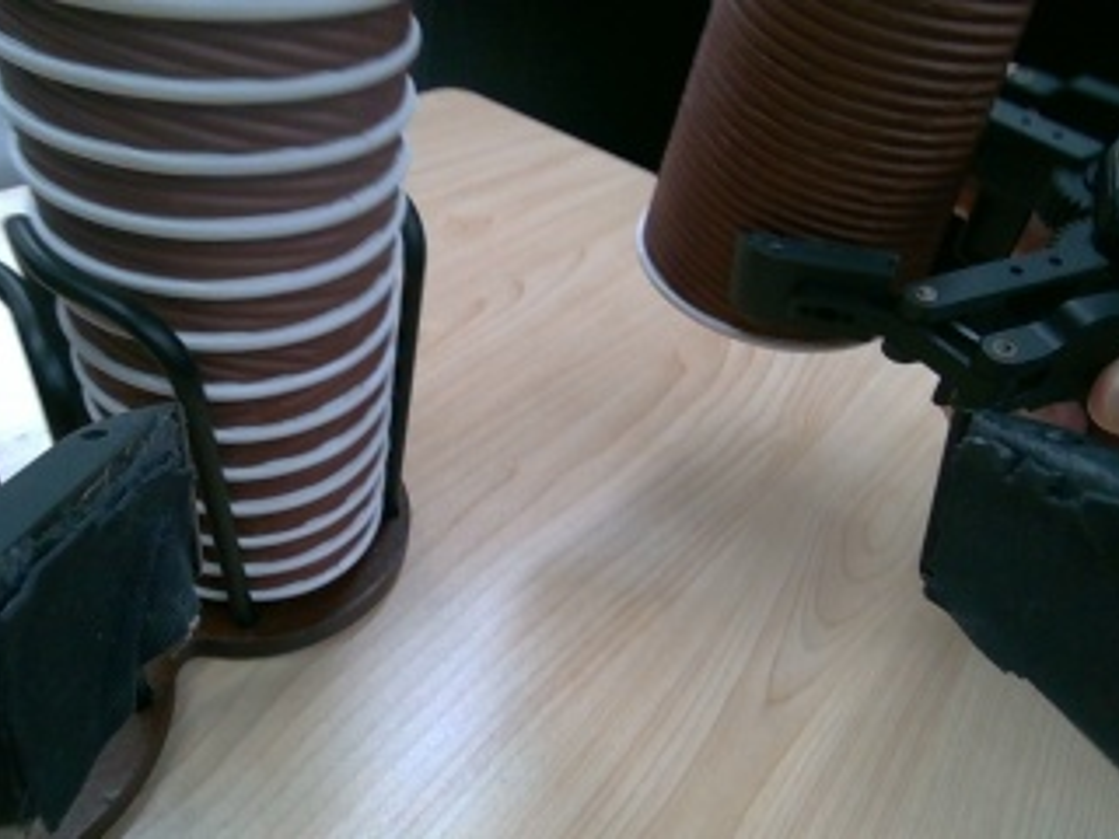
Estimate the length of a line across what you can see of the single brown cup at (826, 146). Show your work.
Real size ~ 7.4 cm
Edges: (685, 99), (957, 190)
Size in the image = sqrt((957 - 685)**2 + (190 - 99)**2) = 287 px
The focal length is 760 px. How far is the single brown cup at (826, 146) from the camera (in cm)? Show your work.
Distance from the camera = focal length * real size / size in the image = 760 * 7.4 / 287 = 19.6 cm
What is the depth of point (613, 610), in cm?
27.1
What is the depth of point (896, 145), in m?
0.181
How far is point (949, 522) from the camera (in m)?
0.083
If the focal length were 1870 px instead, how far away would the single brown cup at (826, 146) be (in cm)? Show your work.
Distance from the camera = focal length * real size / size in the image = 1870 * 7.4 / 287 = 48.2 cm
